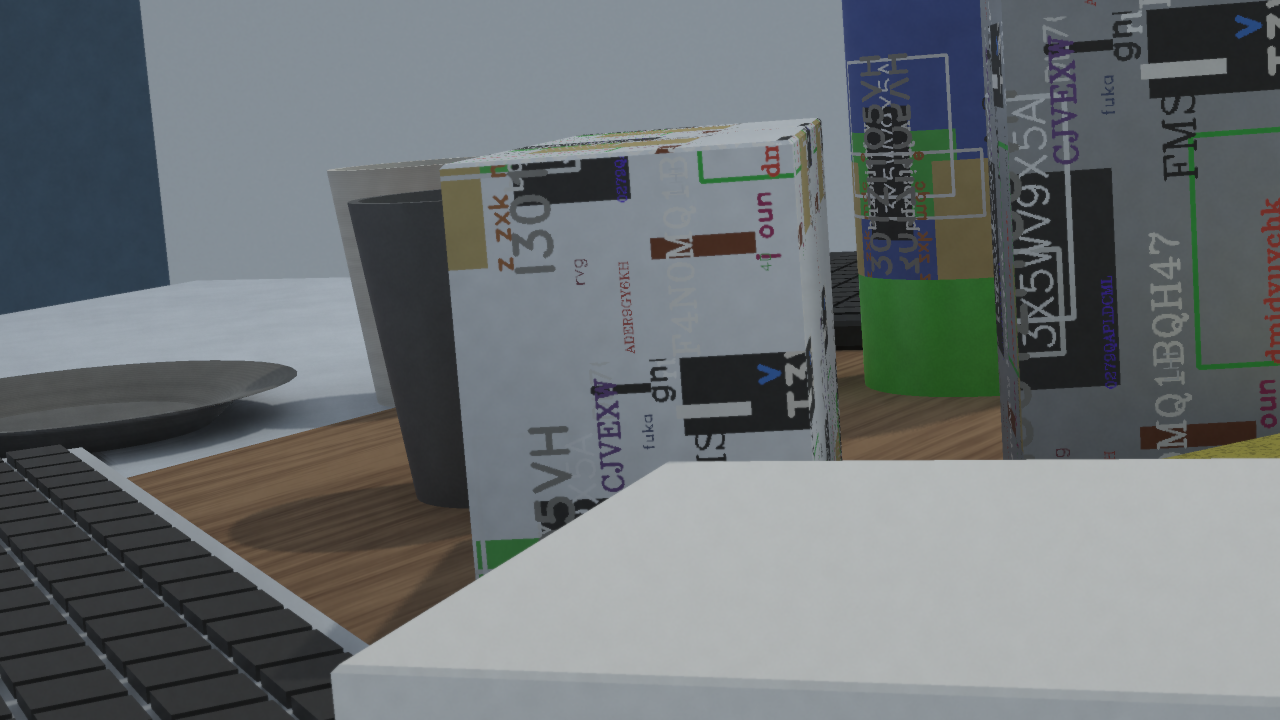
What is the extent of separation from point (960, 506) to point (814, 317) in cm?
12.1

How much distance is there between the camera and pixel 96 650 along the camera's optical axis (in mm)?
373

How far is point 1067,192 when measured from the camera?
44.6 cm

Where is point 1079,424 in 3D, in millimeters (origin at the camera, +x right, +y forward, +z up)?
(101, 453, -15)

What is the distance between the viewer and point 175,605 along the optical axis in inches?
15.69

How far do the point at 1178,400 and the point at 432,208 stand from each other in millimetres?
198

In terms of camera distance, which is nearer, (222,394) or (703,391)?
(703,391)

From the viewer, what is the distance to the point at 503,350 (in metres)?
0.364

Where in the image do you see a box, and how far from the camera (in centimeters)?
[636,315], 36.0 centimeters

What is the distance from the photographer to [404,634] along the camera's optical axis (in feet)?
0.788

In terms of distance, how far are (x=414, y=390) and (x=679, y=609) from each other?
1.017 feet

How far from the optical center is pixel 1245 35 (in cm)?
43.7

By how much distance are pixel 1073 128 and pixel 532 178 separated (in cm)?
14.6

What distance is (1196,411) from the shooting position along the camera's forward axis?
44.9 centimetres

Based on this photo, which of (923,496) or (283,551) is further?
(283,551)

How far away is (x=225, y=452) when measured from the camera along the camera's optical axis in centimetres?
66.8

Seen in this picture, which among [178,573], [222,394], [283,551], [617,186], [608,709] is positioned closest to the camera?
[608,709]

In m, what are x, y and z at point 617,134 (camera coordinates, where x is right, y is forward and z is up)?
(-0.006, 0.495, 0.056)
